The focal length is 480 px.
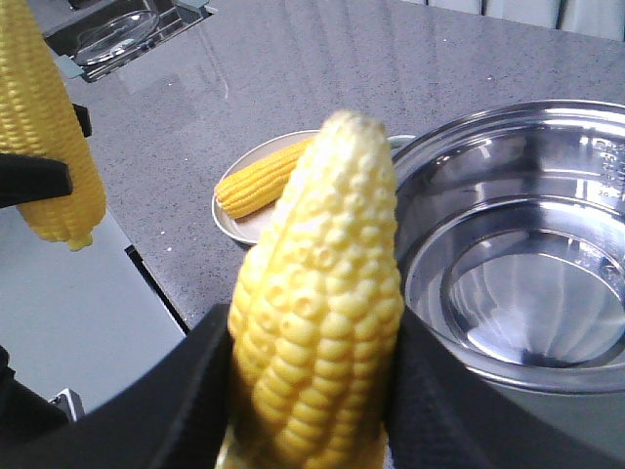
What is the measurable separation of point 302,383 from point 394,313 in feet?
0.076

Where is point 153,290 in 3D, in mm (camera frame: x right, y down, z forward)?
(-185, 84, 563)

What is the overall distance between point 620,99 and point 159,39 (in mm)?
980

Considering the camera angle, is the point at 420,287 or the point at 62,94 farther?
the point at 420,287

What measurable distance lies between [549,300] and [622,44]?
1.382ft

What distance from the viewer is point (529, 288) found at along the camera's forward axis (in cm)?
42.2

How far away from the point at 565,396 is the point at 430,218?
0.673 ft

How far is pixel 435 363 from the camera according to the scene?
8.8cm

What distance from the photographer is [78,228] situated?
0.305m

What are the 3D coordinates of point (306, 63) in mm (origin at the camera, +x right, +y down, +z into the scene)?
(-11, -276, 863)

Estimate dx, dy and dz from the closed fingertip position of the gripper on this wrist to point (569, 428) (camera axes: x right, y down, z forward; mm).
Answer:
(128, 74, 120)

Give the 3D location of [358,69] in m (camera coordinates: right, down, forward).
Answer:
(0.077, -0.247, 0.801)

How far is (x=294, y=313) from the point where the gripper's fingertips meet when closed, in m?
0.032

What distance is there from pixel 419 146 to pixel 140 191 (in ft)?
1.555

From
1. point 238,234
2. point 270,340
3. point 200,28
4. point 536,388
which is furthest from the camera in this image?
point 200,28

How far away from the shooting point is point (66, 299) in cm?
170.4

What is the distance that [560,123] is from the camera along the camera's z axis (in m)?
0.367

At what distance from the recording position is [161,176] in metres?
0.735

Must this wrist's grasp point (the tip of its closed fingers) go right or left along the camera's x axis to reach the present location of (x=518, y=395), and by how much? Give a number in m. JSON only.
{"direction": "right", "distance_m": 0.101}

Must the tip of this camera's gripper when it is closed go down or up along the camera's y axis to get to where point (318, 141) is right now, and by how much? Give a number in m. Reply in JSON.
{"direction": "up", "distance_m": 0.046}

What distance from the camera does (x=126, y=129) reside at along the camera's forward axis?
34.87 inches

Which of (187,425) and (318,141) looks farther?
(318,141)

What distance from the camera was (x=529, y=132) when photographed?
38.3cm

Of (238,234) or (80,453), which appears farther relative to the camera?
(238,234)

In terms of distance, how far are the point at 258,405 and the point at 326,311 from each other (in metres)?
0.024

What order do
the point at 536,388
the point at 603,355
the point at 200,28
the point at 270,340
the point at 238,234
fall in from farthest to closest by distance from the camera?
1. the point at 200,28
2. the point at 238,234
3. the point at 603,355
4. the point at 536,388
5. the point at 270,340

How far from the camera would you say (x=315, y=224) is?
9.2cm
